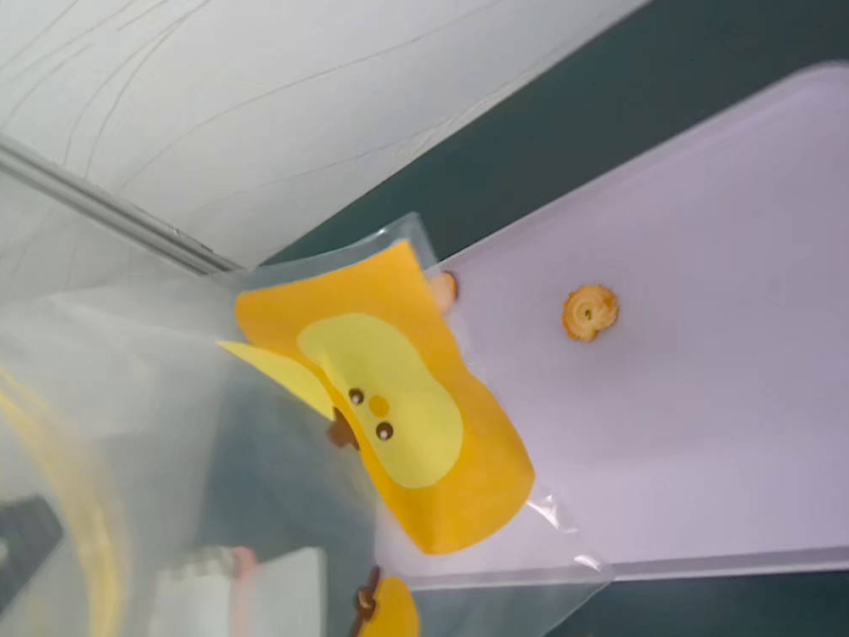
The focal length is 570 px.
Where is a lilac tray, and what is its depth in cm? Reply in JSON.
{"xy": [789, 421], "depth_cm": 29.9}
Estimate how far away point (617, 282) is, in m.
0.401
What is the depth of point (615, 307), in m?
0.394
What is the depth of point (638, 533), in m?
0.335
